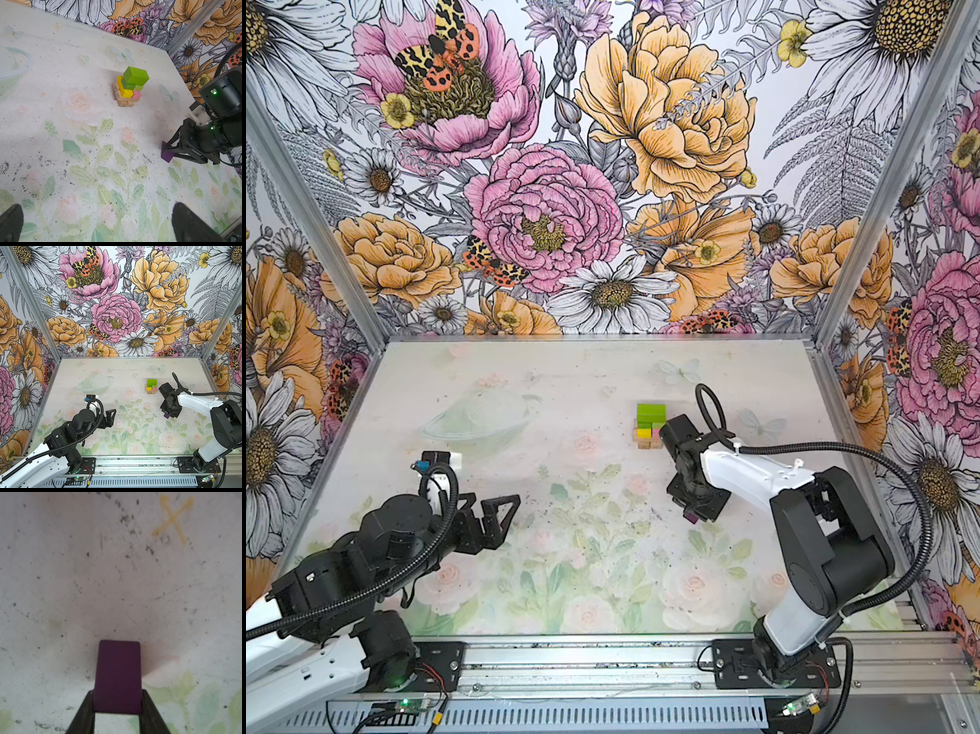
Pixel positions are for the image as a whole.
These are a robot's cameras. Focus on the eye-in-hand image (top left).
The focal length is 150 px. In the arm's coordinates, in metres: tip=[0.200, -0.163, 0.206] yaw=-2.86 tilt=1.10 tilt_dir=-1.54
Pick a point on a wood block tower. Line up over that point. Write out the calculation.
Wood block tower: pixel (130, 90)
Spot straight below the gripper: (43, 226)
Gap right in the image ≈ 0.175 m
Gap up in the image ≈ 0.302 m
Image right, in the arm's axes = (cos(yaw), sin(yaw)) = (cos(-2.86), sin(-2.86)) = (-0.961, -0.278)
Image up, in the arm's axes = (-sin(yaw), cos(yaw)) = (0.278, -0.961)
Move = gap right × image right + gap up × image up = 0.175 × (-0.961, -0.278) + 0.302 × (0.278, -0.961) = (-0.084, -0.339) m
New position = tip + move = (0.200, -0.163) + (-0.084, -0.339) = (0.116, -0.502) m
Length of the move = √((-0.084)² + (-0.339)²) = 0.349 m
Lined up already (within 0.02 m)? 0.349 ≥ 0.02, so no
